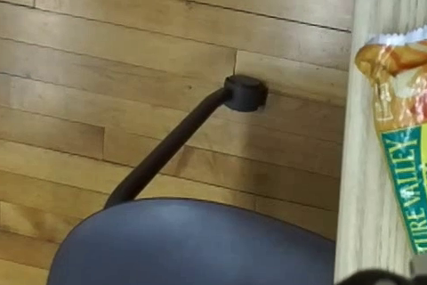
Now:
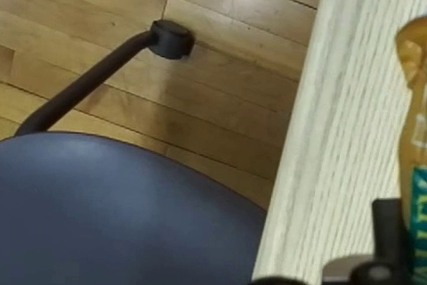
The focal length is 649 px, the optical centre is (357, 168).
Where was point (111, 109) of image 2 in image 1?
[199, 170]
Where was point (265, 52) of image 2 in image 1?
[336, 89]
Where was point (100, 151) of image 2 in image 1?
[187, 213]
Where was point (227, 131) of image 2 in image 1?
[311, 174]
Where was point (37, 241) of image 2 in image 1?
out of view
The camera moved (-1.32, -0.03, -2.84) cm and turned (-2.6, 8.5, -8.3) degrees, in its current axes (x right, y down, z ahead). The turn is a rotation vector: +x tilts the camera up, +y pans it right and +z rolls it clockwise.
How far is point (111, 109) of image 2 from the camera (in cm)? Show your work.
In image 1: (199, 170)
Lens distortion: small
Without the rotation = (199, 170) rotated by (2.6, -8.5, 8.3) degrees = (96, 109)
Disparity in x = 96 − 111 = -15 px
Pixels from centre = 96 − 357 = -261 px
Depth = (focal length × move right − pixels from centre × move ahead) / disparity = (649 × (-1.32) − (-261) × (-2.84)) / (-15) = (-856.68 − 741.24) / (-15) = -1597.92 / (-15) = 106.5 cm
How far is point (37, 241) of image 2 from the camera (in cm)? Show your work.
In image 1: out of view, so can't triangulate
Estimated depth ≈ 63.0 cm
